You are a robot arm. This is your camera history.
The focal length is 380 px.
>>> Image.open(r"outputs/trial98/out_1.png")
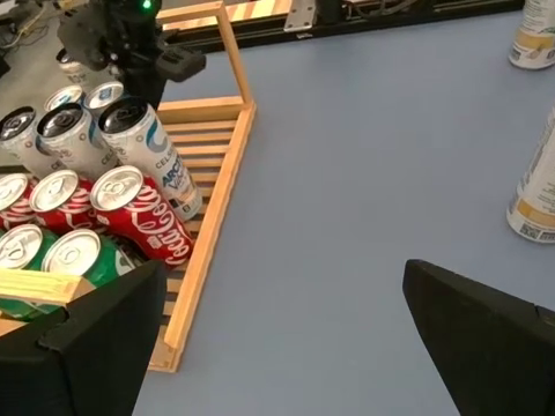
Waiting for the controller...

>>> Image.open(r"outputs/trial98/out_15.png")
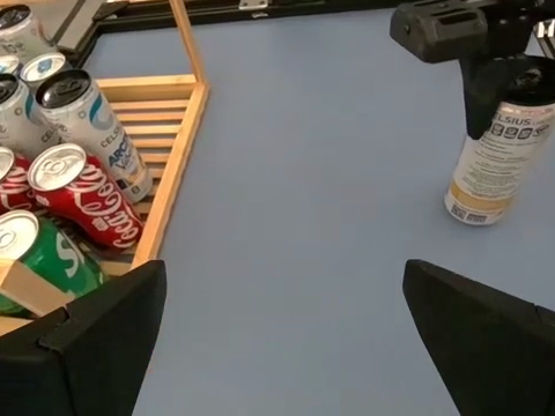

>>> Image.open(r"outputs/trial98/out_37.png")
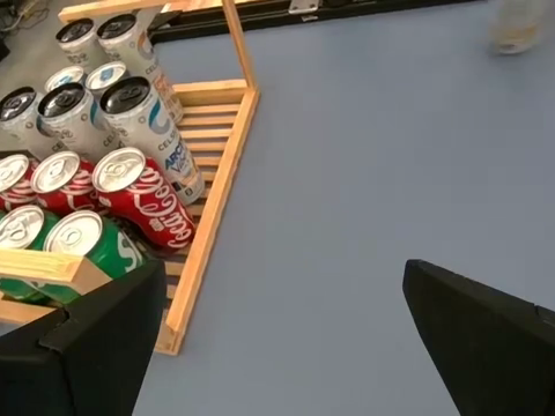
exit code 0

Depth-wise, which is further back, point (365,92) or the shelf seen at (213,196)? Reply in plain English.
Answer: Point (365,92) is deeper.
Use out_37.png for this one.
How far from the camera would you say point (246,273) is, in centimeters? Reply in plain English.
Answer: 38.4 cm from the camera.
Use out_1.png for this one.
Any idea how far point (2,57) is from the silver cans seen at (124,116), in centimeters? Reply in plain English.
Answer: My estimate is 360.0 cm.
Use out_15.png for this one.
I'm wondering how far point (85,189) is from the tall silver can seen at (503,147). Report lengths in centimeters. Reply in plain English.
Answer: I'd say 33.9 cm.
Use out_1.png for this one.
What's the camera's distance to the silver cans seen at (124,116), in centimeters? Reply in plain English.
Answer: About 34.5 cm.
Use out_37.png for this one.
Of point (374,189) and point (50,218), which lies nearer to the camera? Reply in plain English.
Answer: Point (50,218), by the look of it.
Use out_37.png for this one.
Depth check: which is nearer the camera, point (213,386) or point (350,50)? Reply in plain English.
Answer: It looks like point (213,386) is nearer.
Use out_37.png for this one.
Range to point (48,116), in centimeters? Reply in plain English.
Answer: Somewhere near 34.8 cm.
